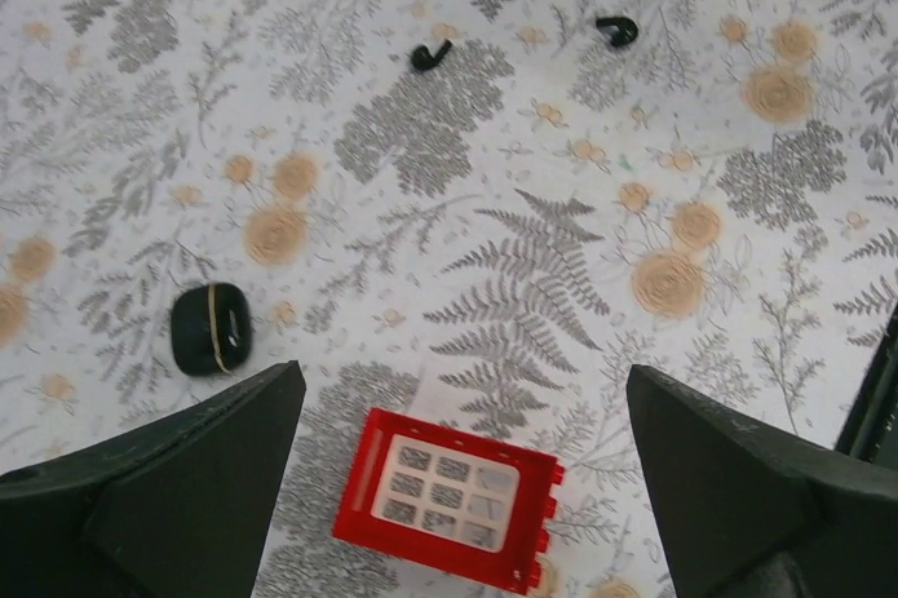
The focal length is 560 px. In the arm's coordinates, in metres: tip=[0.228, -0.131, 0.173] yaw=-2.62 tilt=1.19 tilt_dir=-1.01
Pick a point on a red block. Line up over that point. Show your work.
Red block: at (446, 505)
Going straight down, the gripper lands at: (493, 433)
Error right in the image: about -0.025 m
Error up in the image: about -0.038 m
Image right, in the arm's axes = (cos(yaw), sin(yaw)) = (cos(-2.62), sin(-2.62)) = (-0.867, -0.498)
Image up, in the arm's axes = (-sin(yaw), cos(yaw)) = (0.498, -0.867)
Move = error right * image right + error up * image up = -0.025 * (-0.867, -0.498) + (-0.038) * (0.498, -0.867) = (0.003, 0.045) m
Target = tip + move = (0.228, -0.131) + (0.003, 0.045) = (0.231, -0.086) m
Distance to move = sqrt(0.003^2 + 0.045^2) = 0.045 m
Already lined up (within 0.02 m)? 0.045 >= 0.02, so no
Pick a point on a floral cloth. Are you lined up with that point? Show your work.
Floral cloth: at (542, 215)
Going straight down, the gripper lands at: (493, 433)
Error right in the image: about 0.030 m
Error up in the image: about 0.128 m
Image right, in the arm's axes = (cos(yaw), sin(yaw)) = (cos(-2.62), sin(-2.62)) = (-0.867, -0.498)
Image up, in the arm's axes = (-sin(yaw), cos(yaw)) = (0.498, -0.867)
Move = error right * image right + error up * image up = 0.030 * (-0.867, -0.498) + 0.128 * (0.498, -0.867) = (0.038, -0.126) m
Target = tip + move = (0.228, -0.131) + (0.038, -0.126) = (0.266, -0.257) m
Distance to move = sqrt(0.038^2 + (-0.126)^2) = 0.132 m
Lined up (within 0.02 m)? 0.132 >= 0.02, so no
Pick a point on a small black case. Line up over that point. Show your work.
Small black case: at (211, 308)
Going straight down, the gripper lands at: (493, 433)
Error right in the image: about -0.156 m
Error up in the image: about 0.066 m
Image right, in the arm's axes = (cos(yaw), sin(yaw)) = (cos(-2.62), sin(-2.62)) = (-0.867, -0.498)
Image up, in the arm's axes = (-sin(yaw), cos(yaw)) = (0.498, -0.867)
Move = error right * image right + error up * image up = -0.156 * (-0.867, -0.498) + 0.066 * (0.498, -0.867) = (0.168, 0.020) m
Target = tip + move = (0.228, -0.131) + (0.168, 0.020) = (0.396, -0.111) m
Distance to move = sqrt(0.168^2 + 0.020^2) = 0.169 m
Already lined up (within 0.02 m)? 0.169 >= 0.02, so no
